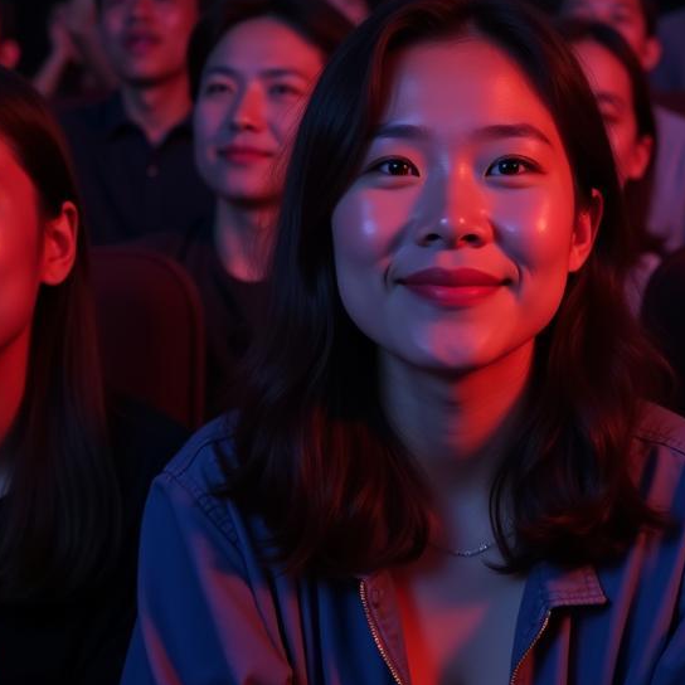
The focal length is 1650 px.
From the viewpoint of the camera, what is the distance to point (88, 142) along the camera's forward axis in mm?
3890

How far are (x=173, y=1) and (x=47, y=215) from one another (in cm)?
243

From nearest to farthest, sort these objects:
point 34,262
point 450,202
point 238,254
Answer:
point 450,202, point 34,262, point 238,254

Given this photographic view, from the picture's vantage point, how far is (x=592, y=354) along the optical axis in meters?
1.42

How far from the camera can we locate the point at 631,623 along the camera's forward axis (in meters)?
1.31

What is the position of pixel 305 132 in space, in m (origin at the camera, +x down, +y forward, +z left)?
(-0.17, 1.34, 0.03)

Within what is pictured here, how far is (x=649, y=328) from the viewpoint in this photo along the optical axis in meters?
2.12

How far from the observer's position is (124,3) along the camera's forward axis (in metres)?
3.99

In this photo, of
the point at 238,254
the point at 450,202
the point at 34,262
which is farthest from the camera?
the point at 238,254

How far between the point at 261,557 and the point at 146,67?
273cm

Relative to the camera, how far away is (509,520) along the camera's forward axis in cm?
137

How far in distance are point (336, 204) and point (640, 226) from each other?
1.66 metres

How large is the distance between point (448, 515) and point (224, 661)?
0.77ft

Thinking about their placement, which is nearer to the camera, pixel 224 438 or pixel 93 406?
pixel 224 438

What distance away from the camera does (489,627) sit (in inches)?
53.5

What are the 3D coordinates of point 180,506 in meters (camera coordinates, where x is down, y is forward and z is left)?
(0.13, 1.34, 0.13)

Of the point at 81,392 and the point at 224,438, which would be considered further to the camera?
the point at 81,392

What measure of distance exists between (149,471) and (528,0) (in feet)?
1.97

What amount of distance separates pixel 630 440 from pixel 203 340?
36.2 inches

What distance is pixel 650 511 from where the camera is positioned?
4.23 feet

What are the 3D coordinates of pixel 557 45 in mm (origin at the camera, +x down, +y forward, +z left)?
(-246, 1351, -178)

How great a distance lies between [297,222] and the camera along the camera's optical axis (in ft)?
4.47

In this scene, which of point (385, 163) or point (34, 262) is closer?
point (385, 163)
